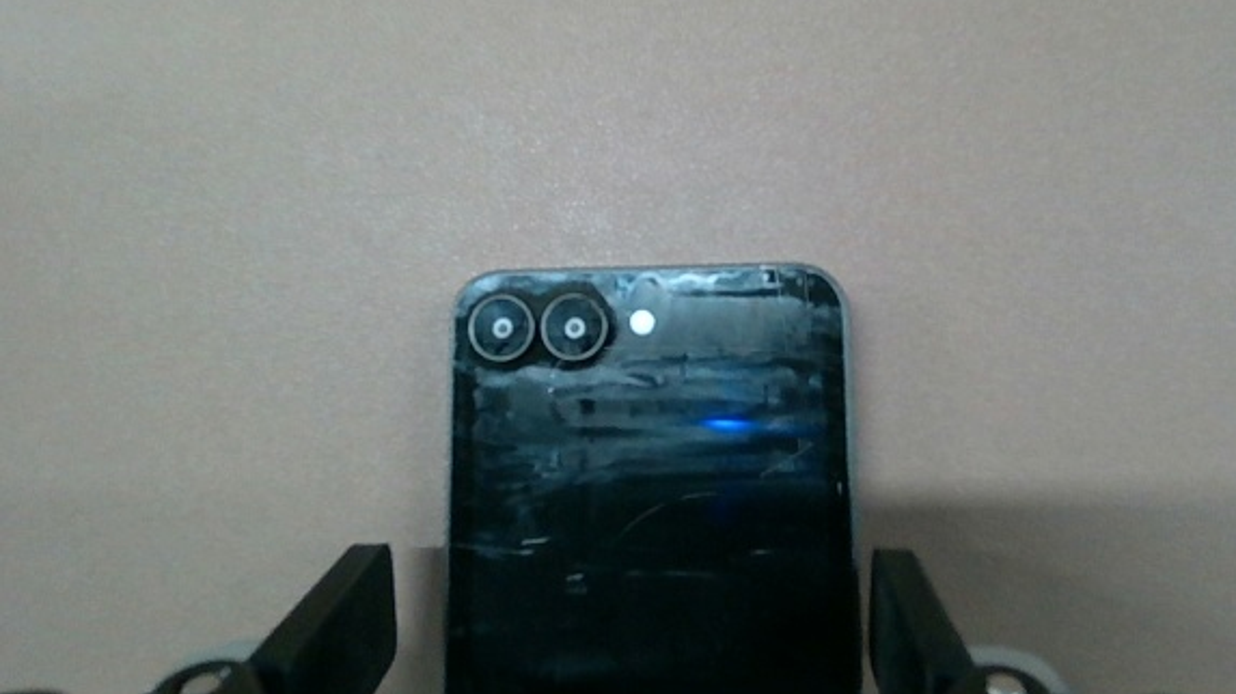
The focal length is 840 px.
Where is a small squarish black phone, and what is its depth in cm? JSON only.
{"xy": [654, 567], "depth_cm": 14.4}
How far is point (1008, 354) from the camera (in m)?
0.158
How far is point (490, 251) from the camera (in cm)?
16.8
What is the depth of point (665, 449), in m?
0.147
